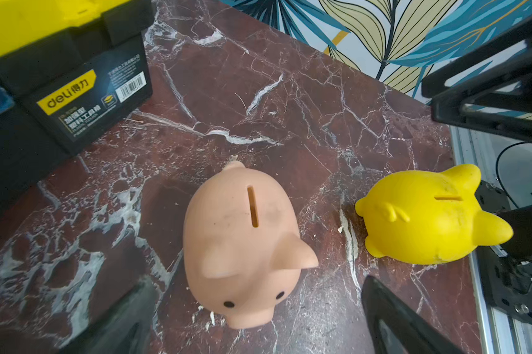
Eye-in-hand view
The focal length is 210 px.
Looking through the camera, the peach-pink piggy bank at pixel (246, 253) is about 14.1 cm away.
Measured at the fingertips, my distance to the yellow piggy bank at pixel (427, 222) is 20.1 cm.
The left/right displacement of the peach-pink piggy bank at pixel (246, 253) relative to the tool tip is 0.7 cm to the left.
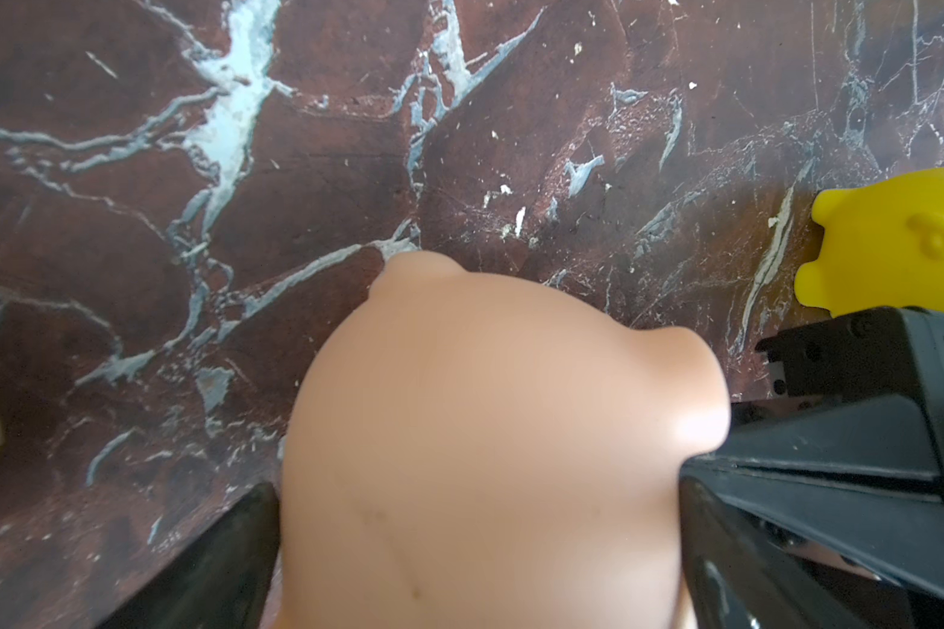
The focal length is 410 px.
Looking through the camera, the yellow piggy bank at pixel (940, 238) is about 19.4 cm away.
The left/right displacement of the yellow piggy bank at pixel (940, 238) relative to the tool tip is 22.3 cm to the right.
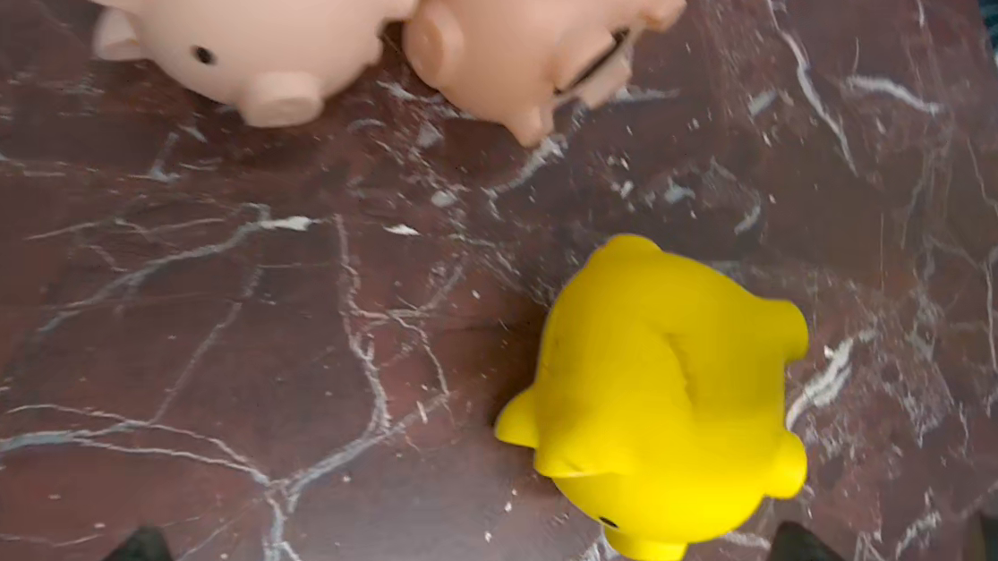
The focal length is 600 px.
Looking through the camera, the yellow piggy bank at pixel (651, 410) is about 22.1 cm away.
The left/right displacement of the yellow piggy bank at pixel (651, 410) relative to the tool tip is 6.8 cm to the right.
